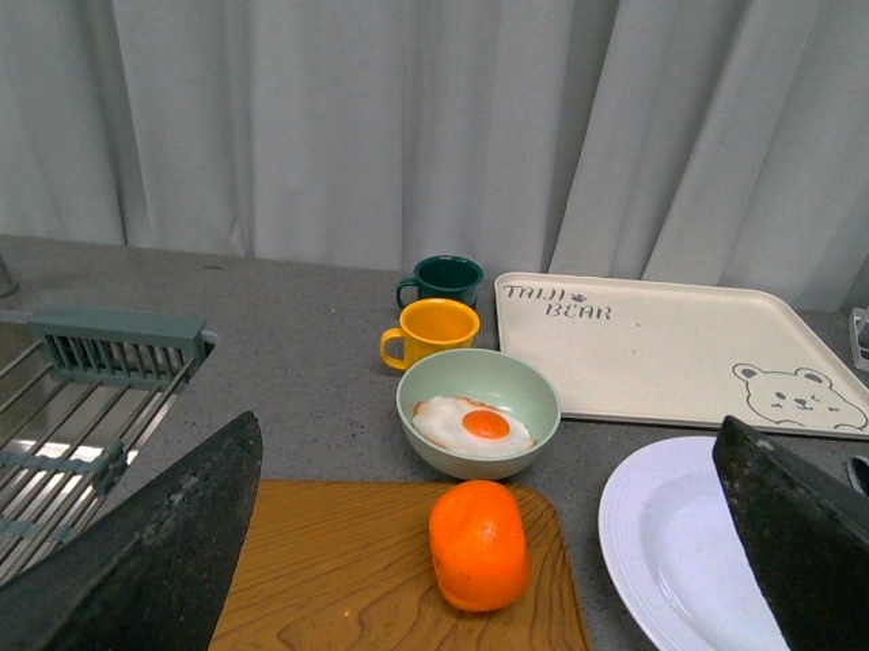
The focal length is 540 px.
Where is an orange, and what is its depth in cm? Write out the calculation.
Location: (478, 544)
Edge pixels: (469, 481), (487, 611)
Span in the image = √((487 − 469)² + (611 − 481)²) = 131 px
Real span ≈ 7.4 cm
Distance = focal length × real span / span in the image = 540 × 7.4 / 131 = 30.5 cm
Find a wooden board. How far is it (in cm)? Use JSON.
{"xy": [341, 571], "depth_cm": 35.2}
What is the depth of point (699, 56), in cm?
57.6
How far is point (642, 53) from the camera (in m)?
0.56
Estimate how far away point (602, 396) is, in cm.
53.7
